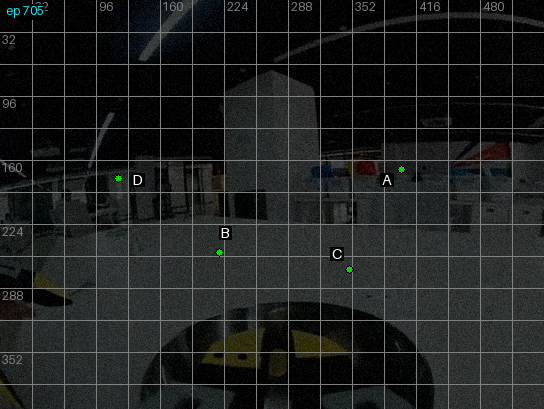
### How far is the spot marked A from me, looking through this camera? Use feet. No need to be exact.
Approx. 24 feet.

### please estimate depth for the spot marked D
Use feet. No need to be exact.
Approx. 20 feet.

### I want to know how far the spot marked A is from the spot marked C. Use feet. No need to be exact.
Approx. 27 feet.

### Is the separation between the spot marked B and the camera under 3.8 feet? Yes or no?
Yes.

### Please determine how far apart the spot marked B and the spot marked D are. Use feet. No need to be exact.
Approx. 24 feet.

